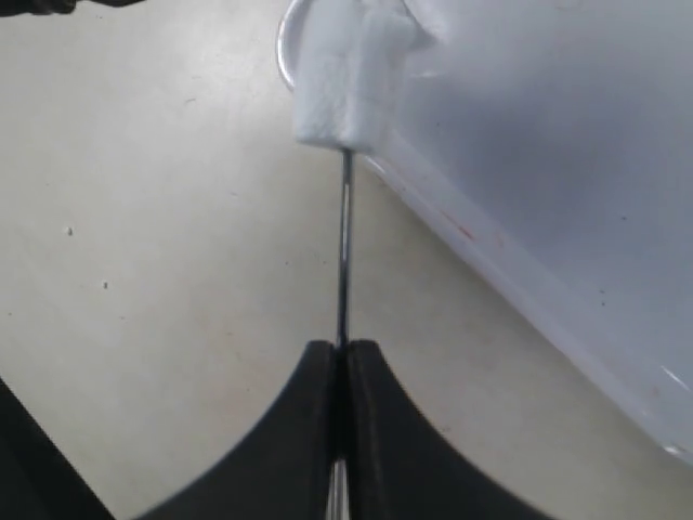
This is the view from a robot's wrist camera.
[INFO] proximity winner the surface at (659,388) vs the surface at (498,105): the surface at (659,388)
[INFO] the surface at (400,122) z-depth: 235 mm
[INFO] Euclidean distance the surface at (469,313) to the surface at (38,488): 303 mm
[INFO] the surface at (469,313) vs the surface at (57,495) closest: the surface at (469,313)
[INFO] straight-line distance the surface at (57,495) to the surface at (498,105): 340 mm
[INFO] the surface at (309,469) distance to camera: 69 mm
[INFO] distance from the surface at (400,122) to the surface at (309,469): 186 mm
